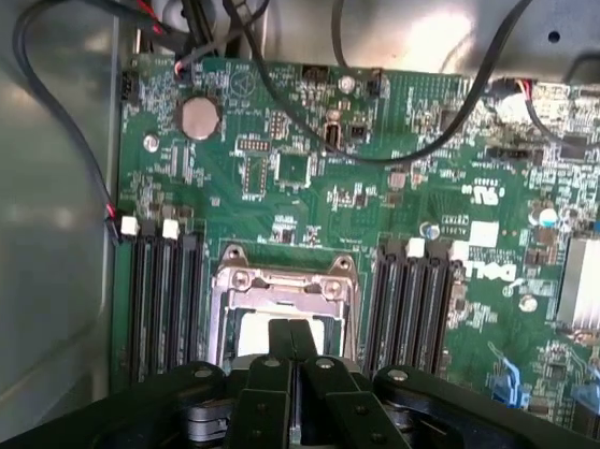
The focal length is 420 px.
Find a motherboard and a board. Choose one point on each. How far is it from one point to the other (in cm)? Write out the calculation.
Motherboard: at (444, 264), depth ≈ 20.2 cm
Board: at (260, 188), depth ≈ 21.6 cm
Difference across the image ≈ 9.6 cm
Depth difference = 21.6 - 20.2 = 1.4 cm
Distance = sqrt(difference across the image^2 + depth difference^2) = sqrt(9.6^2 + 1.4^2) = 9.7 cm
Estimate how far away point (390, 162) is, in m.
0.198
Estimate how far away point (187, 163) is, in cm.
21.7
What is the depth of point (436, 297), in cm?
21.2
